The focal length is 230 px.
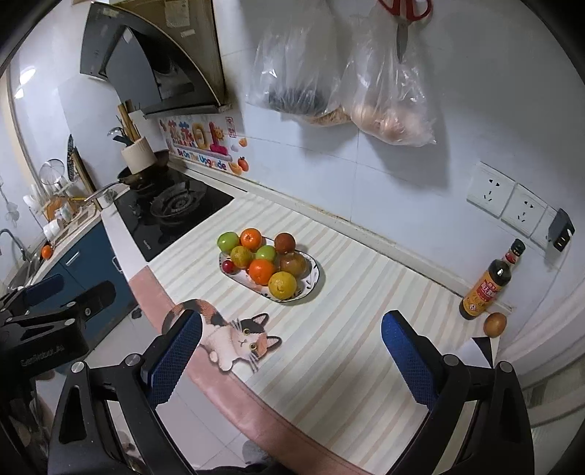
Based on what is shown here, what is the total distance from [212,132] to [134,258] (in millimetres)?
561

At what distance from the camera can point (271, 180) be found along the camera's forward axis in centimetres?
74.2

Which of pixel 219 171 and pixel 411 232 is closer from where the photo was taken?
pixel 411 232

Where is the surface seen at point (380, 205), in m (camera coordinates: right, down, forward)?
(0.220, -0.106, 0.522)

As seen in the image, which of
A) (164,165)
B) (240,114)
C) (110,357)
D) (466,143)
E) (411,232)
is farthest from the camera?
(110,357)

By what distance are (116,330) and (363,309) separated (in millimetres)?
1729

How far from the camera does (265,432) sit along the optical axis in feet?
1.047

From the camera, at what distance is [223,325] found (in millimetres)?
486

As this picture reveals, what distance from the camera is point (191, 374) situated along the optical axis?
1.321ft

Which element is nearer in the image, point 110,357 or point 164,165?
point 164,165

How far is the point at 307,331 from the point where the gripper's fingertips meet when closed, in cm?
36.6

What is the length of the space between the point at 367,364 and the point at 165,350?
431 millimetres

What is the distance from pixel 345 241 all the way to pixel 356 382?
385mm

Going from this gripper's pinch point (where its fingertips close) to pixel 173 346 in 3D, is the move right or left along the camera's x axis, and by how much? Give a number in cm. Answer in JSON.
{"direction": "left", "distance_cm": 5.2}

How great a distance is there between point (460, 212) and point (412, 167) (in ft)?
0.468

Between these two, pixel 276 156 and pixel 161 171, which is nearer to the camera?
pixel 276 156

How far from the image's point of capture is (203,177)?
994 mm

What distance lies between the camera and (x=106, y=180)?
0.957 meters

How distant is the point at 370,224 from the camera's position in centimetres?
58.0

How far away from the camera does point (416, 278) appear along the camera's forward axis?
0.529 metres

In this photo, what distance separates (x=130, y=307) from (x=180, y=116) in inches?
53.40

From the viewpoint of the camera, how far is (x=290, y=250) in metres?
0.559

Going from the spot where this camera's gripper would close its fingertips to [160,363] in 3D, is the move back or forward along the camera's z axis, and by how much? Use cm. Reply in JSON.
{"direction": "back", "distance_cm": 6.0}

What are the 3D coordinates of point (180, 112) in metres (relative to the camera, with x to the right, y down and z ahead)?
(-0.415, -0.512, 0.663)

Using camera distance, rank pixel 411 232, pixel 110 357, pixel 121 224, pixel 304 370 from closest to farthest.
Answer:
pixel 304 370 → pixel 411 232 → pixel 121 224 → pixel 110 357

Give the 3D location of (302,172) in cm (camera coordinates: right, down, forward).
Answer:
(3.2, -21.9, 62.4)

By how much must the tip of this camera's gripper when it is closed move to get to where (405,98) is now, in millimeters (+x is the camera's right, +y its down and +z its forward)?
(165, -255, 113)
